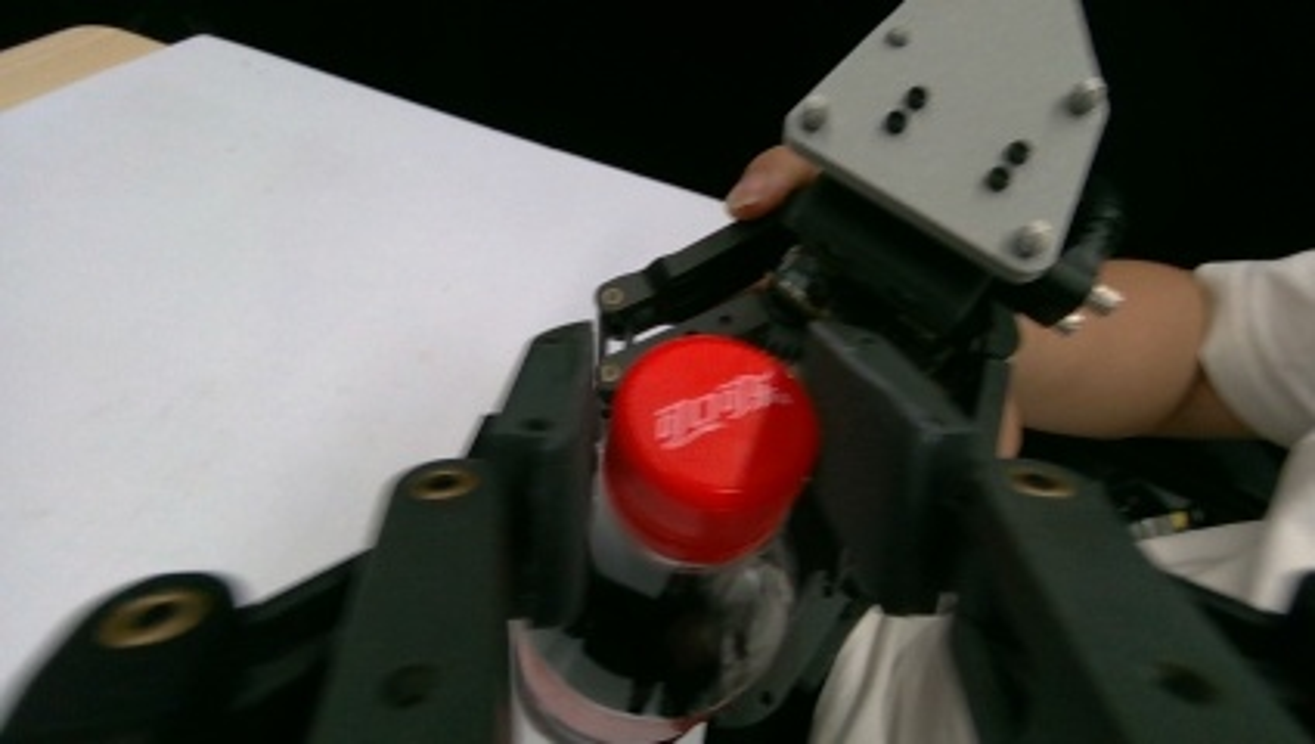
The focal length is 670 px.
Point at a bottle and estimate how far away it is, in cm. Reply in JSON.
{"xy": [628, 674], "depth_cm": 13.5}
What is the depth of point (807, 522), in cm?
16.1
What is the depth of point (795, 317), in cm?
18.1
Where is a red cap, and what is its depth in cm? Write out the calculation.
Location: (708, 457)
Opposite edges: (655, 548), (755, 348)
Size in the image = √((755 − 655)² + (548 − 348)²) = 224 px
True size ≈ 3.9 cm
Distance = focal length × true size / size in the image = 670 × 3.9 / 224 = 11.7 cm
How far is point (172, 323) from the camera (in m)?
0.336
